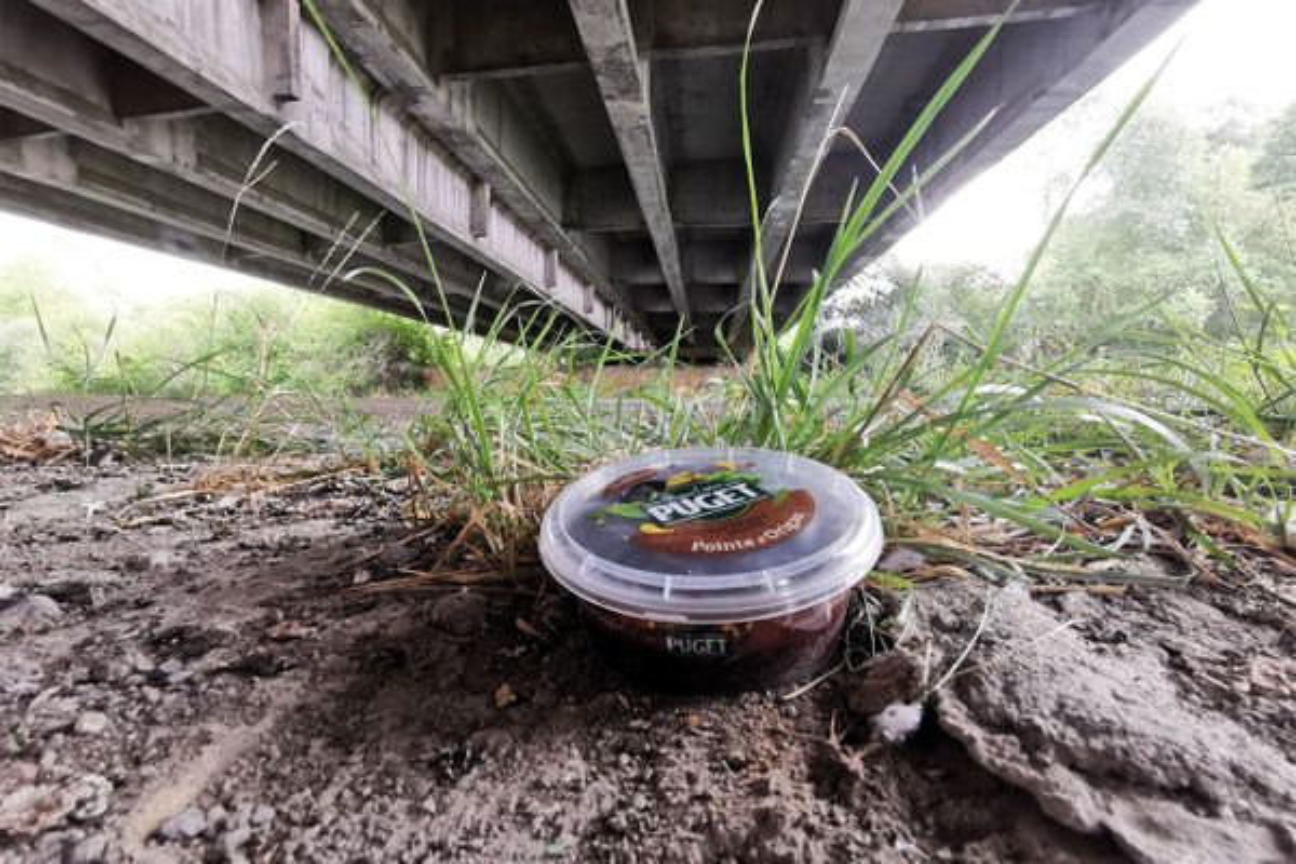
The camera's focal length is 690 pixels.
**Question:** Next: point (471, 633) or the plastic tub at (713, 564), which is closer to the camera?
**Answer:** The plastic tub at (713, 564) is the nearer one.

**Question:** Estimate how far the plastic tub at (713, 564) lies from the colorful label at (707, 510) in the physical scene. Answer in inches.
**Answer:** That's roughly 1.3in.

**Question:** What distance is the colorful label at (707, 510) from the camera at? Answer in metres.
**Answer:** Roughly 0.258m.

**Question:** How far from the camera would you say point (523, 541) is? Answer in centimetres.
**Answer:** Roughly 31.0cm.

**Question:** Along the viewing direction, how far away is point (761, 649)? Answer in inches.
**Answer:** I'd estimate 8.9in.

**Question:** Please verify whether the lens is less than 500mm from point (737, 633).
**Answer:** Yes

